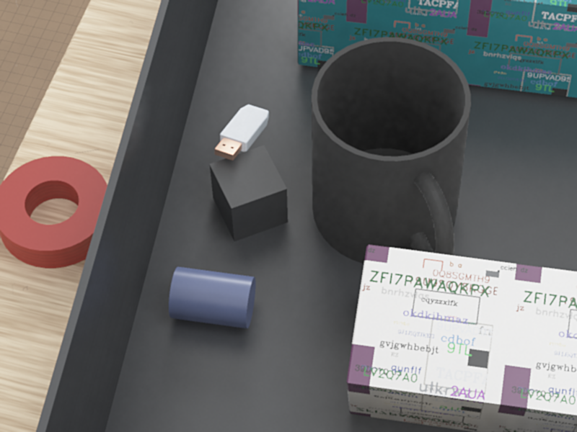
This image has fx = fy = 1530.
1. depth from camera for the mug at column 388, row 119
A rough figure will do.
I'd say 91 cm.
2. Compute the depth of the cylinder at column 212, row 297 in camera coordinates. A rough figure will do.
Maybe 85 cm.
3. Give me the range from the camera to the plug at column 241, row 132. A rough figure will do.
I'd say 90 cm.
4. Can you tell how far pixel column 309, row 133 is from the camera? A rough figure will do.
94 cm or so.
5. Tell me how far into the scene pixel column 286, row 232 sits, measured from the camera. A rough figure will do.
It's roughly 90 cm from the lens.
